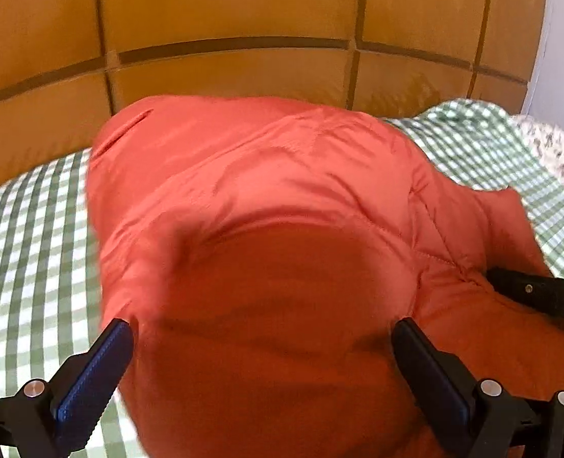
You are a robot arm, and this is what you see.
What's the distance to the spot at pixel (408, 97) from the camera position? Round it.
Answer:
Maybe 59 cm.
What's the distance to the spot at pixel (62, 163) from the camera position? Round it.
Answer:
Maybe 38 cm.
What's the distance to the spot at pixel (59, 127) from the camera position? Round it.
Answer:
Maybe 37 cm.
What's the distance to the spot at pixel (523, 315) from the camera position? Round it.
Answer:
Maybe 13 cm.
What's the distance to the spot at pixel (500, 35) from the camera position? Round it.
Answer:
Maybe 57 cm.
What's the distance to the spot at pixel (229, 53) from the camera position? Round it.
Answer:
Maybe 41 cm.
